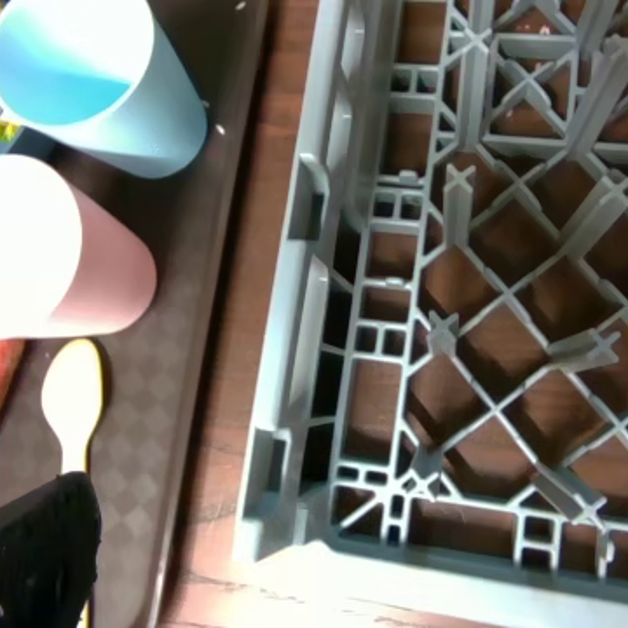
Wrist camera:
Is the fingertip distance to the grey lattice plastic rack at pixel x=564, y=86 shorter than 55 cm?
Yep.
If the end effector travels 11 cm straight along where it's pointed, does it stop short of the pale yellow spoon at pixel x=75, y=375?
Yep.
Operator check: the pale yellow spoon at pixel x=75, y=375 left or right of TCP?
The answer is left.
